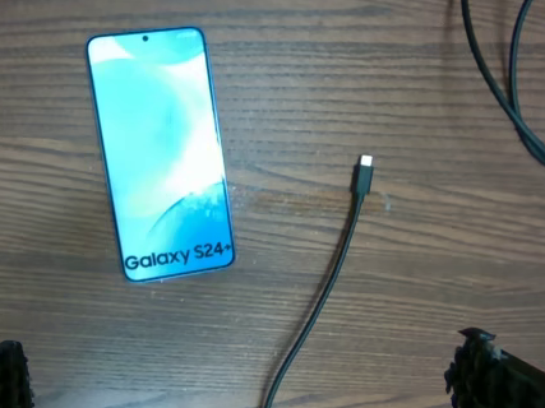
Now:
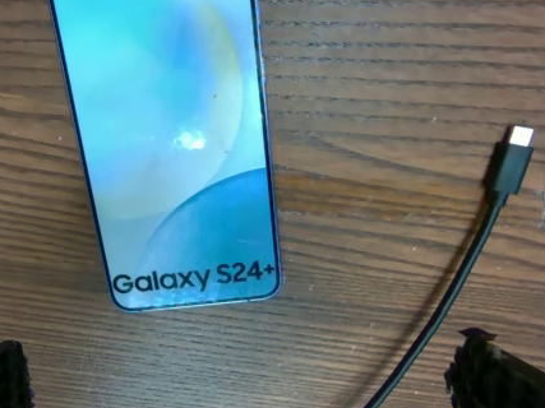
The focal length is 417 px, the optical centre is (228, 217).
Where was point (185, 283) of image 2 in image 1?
[174, 260]
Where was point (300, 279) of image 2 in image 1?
[247, 256]
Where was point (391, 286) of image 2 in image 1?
[304, 258]
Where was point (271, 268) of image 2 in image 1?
[228, 246]
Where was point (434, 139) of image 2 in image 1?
[319, 164]
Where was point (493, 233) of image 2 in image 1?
[360, 220]
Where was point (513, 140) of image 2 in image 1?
[362, 163]
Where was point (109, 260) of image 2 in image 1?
[122, 246]
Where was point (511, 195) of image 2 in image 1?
[365, 195]
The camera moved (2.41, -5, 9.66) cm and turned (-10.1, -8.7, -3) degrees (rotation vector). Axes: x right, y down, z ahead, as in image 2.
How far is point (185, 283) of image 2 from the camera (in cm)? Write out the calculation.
Match in image 1: (174, 260)
Lens distortion: small
Corrected for the turn = (174, 260) rotated by (10.1, 8.7, 3) degrees = (238, 185)
Shift in y = 185 - 283 = -98 px
Pixels from centre = 185 - 217 = -32 px
Depth = (focal length · move down - pixels from centre · move ahead) / shift = (417 · (-5) - (-32) · 9.66) / (-98) = (-2085 - (-309.12)) / (-98) = -1775.88 / (-98) = 18.1 cm
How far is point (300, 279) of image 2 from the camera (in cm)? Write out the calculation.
Match in image 1: (247, 256)
Lens distortion: small
Corrected for the turn = (247, 256) rotated by (10.1, 8.7, 3) degrees = (311, 185)
Shift in y = 185 - 279 = -94 px
Pixels from centre = 185 - 217 = -32 px
Depth = (focal length · move down - pixels from centre · move ahead) / shift = (417 · (-5) - (-32) · 9.66) / (-94) = (-2085 - (-309.12)) / (-94) = -1775.88 / (-94) = 18.9 cm
